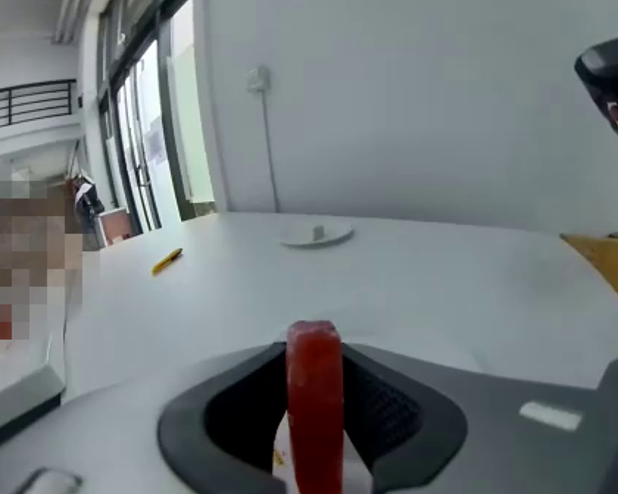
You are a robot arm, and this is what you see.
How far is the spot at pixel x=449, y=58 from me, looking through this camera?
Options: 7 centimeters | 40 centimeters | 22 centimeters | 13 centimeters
40 centimeters
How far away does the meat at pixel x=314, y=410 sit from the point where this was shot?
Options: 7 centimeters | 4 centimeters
7 centimeters
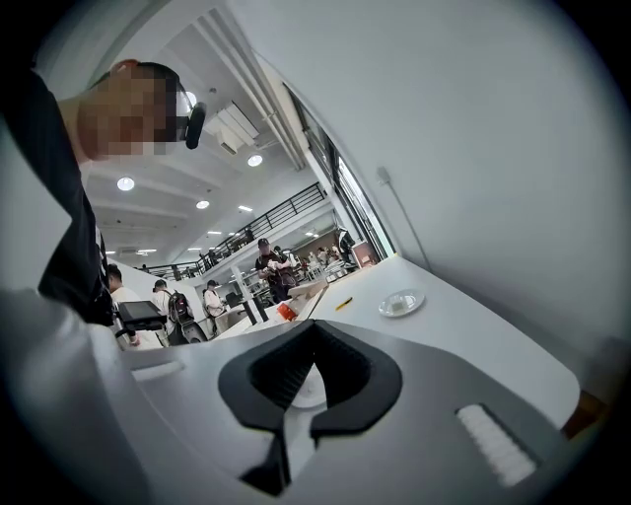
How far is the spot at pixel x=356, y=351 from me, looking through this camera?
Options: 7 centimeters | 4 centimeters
7 centimeters
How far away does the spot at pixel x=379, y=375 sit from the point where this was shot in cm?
5 centimeters.
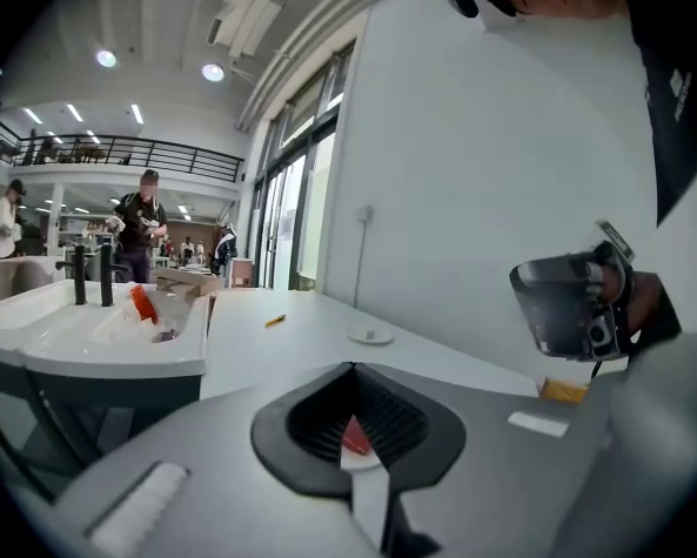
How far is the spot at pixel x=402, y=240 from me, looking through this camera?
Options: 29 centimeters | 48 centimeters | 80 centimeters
80 centimeters
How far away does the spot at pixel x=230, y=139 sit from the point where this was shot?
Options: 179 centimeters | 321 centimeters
321 centimeters
